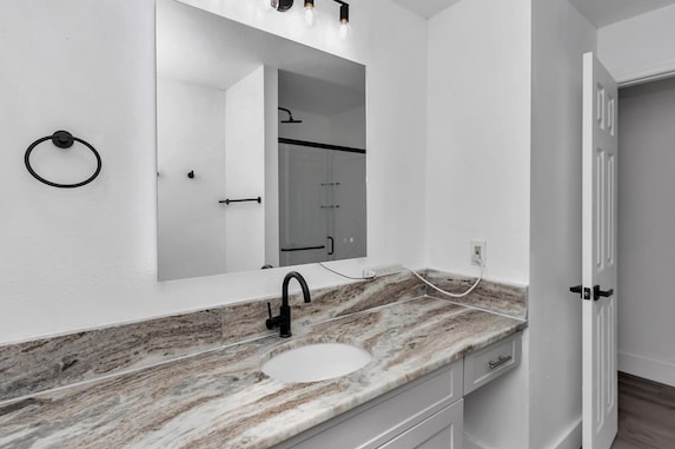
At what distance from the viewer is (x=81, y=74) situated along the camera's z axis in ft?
3.42

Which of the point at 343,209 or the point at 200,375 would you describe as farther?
the point at 343,209

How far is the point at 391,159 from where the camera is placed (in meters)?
1.86

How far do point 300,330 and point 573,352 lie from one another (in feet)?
4.98

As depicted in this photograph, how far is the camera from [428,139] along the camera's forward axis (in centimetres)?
202

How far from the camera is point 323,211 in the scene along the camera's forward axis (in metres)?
1.64

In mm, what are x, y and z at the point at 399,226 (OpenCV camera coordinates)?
(330, 11, 1909)

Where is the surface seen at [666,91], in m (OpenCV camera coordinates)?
(2.36, -0.96, 2.55)

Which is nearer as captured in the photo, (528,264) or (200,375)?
(200,375)

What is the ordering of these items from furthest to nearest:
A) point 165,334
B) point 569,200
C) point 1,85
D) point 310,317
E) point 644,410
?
point 644,410
point 569,200
point 310,317
point 165,334
point 1,85

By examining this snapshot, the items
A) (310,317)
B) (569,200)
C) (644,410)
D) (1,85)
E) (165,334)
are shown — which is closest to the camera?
(1,85)

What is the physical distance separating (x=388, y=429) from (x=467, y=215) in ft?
3.74

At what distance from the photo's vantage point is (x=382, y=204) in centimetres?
183

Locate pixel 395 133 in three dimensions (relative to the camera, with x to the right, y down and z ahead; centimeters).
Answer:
(30, -47, 187)

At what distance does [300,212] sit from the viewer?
1567mm

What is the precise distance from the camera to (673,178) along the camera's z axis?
8.38 feet

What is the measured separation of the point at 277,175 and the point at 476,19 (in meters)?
1.28

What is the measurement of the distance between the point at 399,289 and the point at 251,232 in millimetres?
857

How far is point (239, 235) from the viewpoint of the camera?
138cm

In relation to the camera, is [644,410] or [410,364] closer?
[410,364]

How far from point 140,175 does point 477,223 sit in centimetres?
149

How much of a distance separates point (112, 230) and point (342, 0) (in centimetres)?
136

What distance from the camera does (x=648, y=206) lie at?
2671 millimetres
